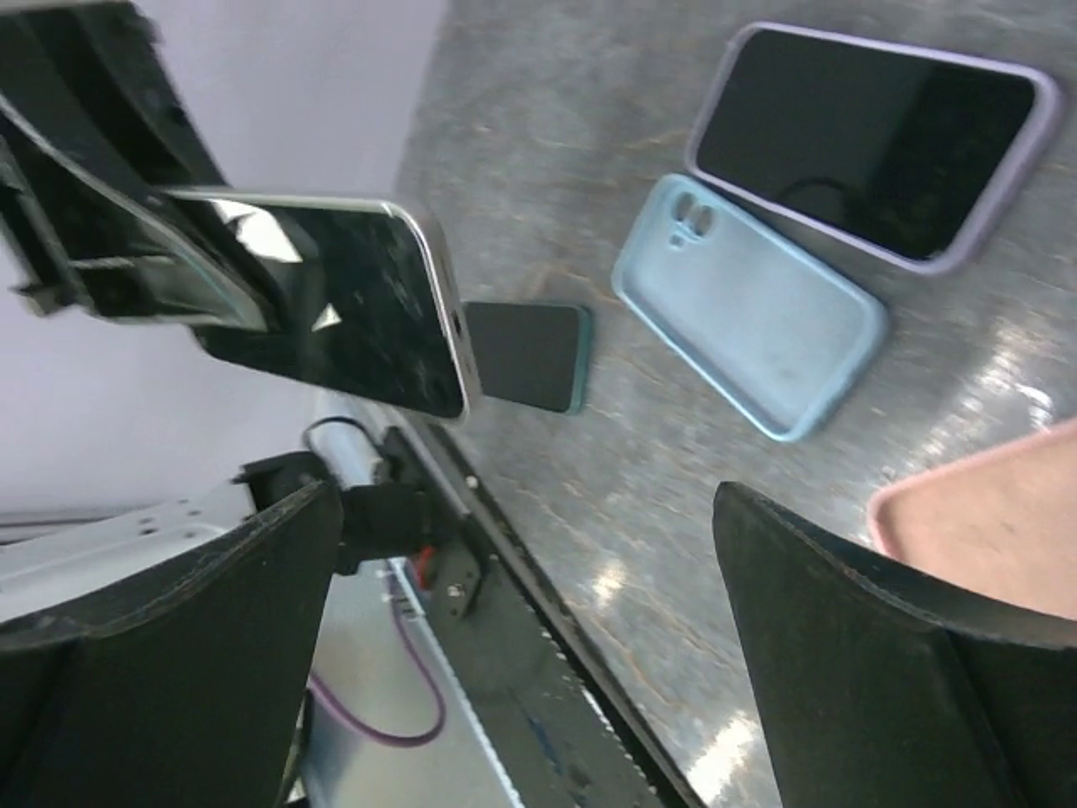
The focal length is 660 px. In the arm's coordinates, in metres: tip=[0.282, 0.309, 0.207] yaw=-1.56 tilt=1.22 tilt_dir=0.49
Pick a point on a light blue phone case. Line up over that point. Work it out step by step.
Light blue phone case: at (771, 327)
Going straight down, the gripper lands at: (897, 486)
Offset right in the picture ~ -0.053 m
Offset up in the picture ~ 0.077 m
Picture right, in the arm's axes = (cos(yaw), sin(yaw)) = (cos(-1.56), sin(-1.56)) = (0.011, -1.000)
Picture up, in the arm's axes = (-sin(yaw), cos(yaw)) = (1.000, 0.011)
Move = offset right * picture right + offset up * picture up = -0.053 * (0.011, -1.000) + 0.077 * (1.000, 0.011) = (0.076, 0.054) m
Goal = tip + move = (0.282, 0.309) + (0.076, 0.054) = (0.358, 0.363) m
Length of the move = sqrt(0.076**2 + 0.054**2) = 0.093 m
Lined up already (within 0.02 m)? 0.093 >= 0.02, so no
